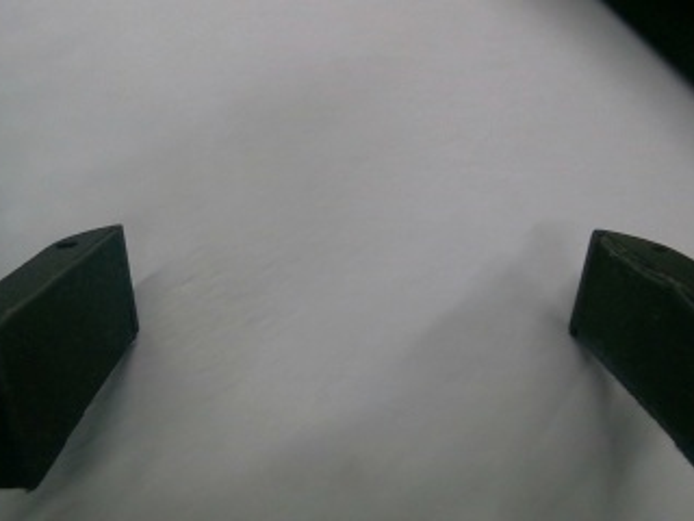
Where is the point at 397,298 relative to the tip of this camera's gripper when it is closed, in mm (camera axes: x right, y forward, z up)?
(7, -10, -6)

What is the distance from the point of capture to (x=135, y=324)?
0.306 ft

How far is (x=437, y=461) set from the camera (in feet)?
0.29

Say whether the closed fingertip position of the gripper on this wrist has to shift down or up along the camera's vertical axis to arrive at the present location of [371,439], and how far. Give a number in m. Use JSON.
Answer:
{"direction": "down", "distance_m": 0.032}

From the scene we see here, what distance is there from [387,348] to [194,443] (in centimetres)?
4.2

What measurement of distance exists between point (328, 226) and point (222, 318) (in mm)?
31

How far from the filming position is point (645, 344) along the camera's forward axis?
0.237 feet

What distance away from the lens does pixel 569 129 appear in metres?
0.12

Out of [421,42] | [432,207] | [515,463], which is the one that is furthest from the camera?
[421,42]

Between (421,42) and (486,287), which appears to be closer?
(486,287)

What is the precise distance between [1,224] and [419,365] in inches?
3.90

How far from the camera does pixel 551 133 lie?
0.405 ft

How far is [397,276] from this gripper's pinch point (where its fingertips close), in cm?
1.1

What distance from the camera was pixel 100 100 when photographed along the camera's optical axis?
0.389 feet

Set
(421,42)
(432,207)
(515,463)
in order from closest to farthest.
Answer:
(515,463) < (432,207) < (421,42)

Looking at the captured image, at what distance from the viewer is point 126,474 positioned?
85 mm

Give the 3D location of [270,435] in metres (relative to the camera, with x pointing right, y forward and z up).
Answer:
(-0.015, 0.089, -0.033)

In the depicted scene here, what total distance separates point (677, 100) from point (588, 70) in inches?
0.96

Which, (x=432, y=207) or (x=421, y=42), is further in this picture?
(x=421, y=42)

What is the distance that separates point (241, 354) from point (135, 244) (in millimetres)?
36

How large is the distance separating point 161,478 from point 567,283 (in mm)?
92

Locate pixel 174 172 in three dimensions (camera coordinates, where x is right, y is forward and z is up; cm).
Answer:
(-4.2, 11.1, 2.1)

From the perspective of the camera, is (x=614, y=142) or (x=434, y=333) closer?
(x=434, y=333)

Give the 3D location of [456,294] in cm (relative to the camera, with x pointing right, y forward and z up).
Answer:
(2.3, 10.3, -0.7)

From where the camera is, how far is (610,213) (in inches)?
4.51

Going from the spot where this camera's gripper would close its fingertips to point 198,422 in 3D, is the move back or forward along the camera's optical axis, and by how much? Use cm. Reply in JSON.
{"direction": "back", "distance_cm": 2.3}

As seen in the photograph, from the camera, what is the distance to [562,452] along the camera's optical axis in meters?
0.09
